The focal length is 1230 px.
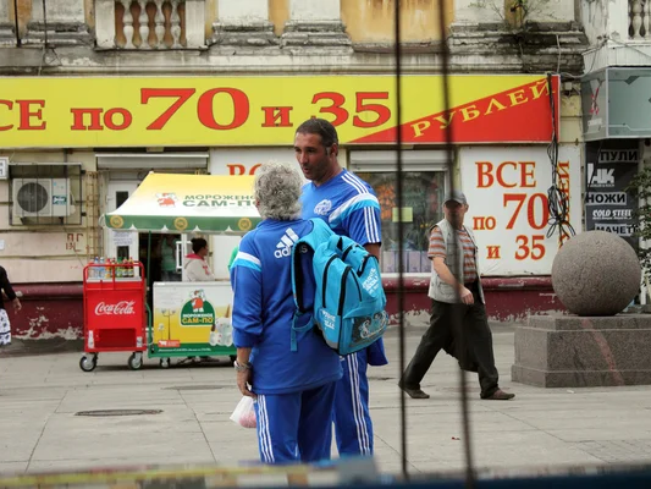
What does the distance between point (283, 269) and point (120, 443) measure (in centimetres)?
397

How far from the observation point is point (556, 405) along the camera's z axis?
10.4 metres

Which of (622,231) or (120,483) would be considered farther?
(622,231)

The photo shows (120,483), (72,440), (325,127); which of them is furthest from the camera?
(72,440)

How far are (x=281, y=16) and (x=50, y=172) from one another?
15.2ft

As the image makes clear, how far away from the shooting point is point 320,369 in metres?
5.36

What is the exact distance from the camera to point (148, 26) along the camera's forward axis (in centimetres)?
2015

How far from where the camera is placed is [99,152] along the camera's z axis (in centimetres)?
1987

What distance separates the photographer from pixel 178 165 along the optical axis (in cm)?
2005

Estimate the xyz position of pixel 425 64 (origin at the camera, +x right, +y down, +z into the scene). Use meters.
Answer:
(1.68, -3.03, 20.68)

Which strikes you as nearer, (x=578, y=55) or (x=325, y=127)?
(x=325, y=127)

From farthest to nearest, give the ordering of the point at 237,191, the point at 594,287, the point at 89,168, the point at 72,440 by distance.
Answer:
the point at 89,168
the point at 237,191
the point at 594,287
the point at 72,440

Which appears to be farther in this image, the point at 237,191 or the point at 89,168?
the point at 89,168

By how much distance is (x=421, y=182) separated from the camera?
20917mm

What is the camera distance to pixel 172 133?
20.0 metres

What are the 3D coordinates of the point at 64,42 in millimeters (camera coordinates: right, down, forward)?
(-4208, -3254, 19786)

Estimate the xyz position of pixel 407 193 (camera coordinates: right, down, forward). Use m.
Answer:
(1.39, -0.86, 20.90)

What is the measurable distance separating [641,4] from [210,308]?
30.9ft

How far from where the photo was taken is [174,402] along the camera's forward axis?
38.2 feet

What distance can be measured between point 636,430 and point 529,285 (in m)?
12.0

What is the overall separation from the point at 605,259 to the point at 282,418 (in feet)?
22.5

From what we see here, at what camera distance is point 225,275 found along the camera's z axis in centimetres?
2043

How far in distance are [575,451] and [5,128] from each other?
13.8 m
